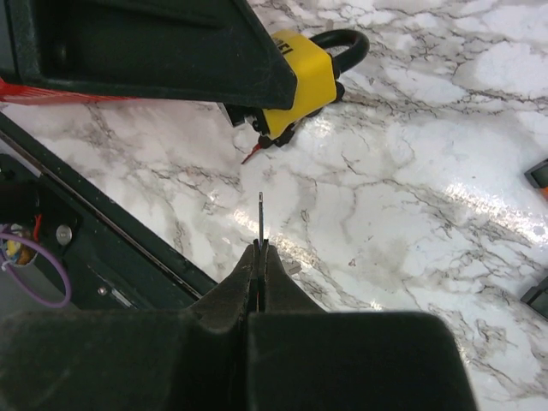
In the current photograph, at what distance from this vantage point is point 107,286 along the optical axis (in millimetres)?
453

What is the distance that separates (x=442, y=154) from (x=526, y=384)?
8.44 inches

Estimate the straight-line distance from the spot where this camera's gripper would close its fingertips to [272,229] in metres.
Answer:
0.223

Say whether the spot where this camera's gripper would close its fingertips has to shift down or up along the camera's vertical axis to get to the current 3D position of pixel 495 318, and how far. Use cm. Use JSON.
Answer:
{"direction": "down", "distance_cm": 7.9}

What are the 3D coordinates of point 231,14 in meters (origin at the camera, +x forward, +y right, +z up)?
(0.105, -0.014, 0.061)

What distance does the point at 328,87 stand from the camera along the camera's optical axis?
0.136 m

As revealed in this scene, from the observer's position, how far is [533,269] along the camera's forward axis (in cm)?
28.8

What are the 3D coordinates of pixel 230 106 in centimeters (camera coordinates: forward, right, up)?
(14.2, -1.9, 4.3)

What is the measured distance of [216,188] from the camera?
397 mm

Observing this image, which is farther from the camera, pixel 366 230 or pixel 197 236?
pixel 197 236

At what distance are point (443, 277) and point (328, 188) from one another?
0.455 feet

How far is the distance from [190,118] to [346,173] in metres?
0.202

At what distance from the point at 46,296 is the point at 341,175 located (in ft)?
1.520

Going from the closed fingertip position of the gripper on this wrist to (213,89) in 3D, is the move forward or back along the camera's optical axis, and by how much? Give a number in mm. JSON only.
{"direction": "back", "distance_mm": 36}

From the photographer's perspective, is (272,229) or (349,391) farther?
(272,229)

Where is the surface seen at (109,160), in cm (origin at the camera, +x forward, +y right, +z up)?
(45.5, -22.8, 6.4)

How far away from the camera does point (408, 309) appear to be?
0.323 meters

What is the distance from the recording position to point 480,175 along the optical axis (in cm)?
30.2

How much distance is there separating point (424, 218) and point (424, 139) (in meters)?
0.075

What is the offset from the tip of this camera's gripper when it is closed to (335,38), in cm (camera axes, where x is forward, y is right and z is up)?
(0.7, 3.4, 9.8)

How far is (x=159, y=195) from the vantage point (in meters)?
0.426

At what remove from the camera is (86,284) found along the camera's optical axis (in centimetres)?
46.4

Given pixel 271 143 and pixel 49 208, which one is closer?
pixel 271 143

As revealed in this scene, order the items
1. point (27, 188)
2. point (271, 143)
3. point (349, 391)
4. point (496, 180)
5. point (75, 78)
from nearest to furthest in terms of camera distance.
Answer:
point (349, 391)
point (75, 78)
point (496, 180)
point (271, 143)
point (27, 188)

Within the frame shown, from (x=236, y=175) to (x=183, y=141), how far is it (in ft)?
0.279

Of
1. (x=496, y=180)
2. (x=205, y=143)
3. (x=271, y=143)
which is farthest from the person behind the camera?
(x=205, y=143)

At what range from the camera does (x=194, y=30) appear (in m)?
0.103
